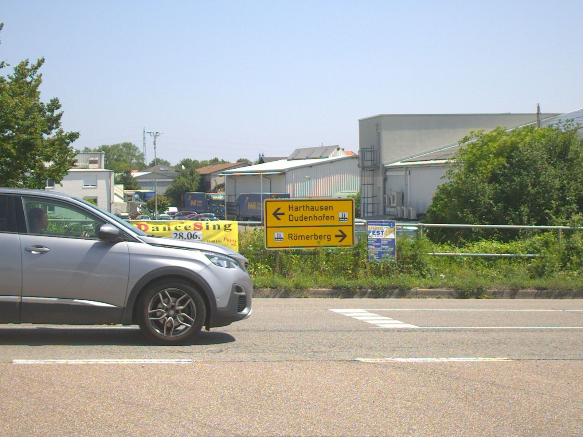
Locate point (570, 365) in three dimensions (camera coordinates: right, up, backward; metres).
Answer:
(2.64, -1.39, -11.86)

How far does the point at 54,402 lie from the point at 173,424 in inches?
50.1

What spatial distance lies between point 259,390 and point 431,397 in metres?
1.36

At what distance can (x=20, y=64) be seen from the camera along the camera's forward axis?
93.0ft

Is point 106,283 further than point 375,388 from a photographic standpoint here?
Yes

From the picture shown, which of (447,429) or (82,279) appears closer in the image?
(447,429)

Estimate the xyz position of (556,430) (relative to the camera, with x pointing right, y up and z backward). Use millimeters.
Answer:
(1780, -1419, -8418)

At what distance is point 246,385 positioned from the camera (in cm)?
1024

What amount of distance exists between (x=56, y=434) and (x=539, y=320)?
34.4 ft

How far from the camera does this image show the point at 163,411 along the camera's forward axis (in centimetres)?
880

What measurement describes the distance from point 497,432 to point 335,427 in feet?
3.48

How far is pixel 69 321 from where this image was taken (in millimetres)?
12560

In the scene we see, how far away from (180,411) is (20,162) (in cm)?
2075

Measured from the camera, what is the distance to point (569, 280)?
23.1 metres

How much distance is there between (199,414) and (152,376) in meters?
1.93

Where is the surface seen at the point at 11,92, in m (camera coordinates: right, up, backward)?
(-6.01, 2.70, -26.79)

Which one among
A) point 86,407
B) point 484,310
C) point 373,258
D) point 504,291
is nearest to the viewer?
point 86,407

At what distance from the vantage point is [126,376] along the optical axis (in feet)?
34.8

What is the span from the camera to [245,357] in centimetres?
1197

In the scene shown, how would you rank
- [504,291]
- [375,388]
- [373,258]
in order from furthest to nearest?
[373,258] > [504,291] > [375,388]

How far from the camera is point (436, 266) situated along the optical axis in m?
25.1

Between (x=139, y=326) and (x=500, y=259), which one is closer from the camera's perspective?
(x=139, y=326)

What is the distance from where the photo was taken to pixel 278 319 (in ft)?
54.0
